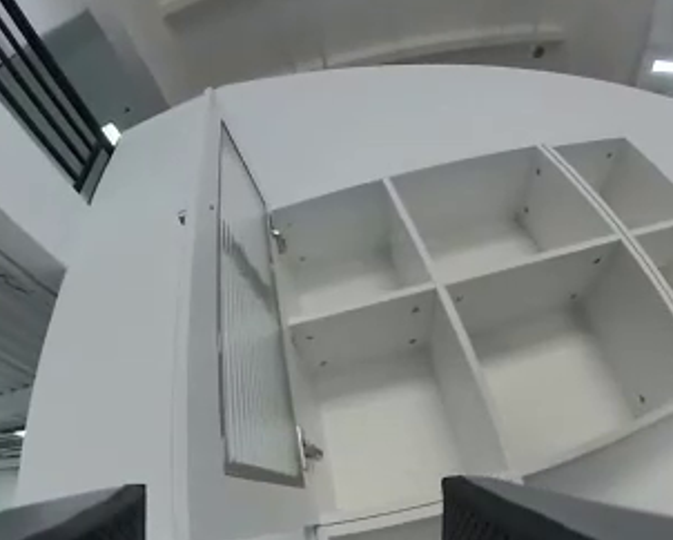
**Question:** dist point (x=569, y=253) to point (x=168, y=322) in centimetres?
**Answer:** ~102.5 cm

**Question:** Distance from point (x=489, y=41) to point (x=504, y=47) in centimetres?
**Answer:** ~33.1 cm

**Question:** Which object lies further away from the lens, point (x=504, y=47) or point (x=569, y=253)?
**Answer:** point (x=504, y=47)

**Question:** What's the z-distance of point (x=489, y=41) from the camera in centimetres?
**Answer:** ~455.0 cm

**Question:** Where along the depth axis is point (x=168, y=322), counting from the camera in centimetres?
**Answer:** ~93.1 cm

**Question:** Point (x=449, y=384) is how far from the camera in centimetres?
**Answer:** ~62.0 cm

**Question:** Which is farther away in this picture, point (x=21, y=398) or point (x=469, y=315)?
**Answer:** point (x=21, y=398)

